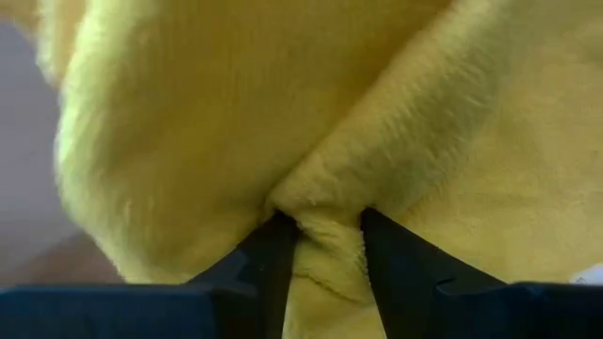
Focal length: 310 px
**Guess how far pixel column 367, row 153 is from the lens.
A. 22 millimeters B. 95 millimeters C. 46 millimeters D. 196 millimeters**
B. 95 millimeters

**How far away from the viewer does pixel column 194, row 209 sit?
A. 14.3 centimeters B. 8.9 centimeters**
B. 8.9 centimeters

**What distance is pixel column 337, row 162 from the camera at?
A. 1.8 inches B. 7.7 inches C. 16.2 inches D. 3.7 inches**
D. 3.7 inches

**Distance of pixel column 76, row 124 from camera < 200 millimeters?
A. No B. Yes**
B. Yes

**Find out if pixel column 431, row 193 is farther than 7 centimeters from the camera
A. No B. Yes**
B. Yes

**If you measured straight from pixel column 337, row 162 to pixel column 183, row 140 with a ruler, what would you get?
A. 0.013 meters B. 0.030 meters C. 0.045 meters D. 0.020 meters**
C. 0.045 meters

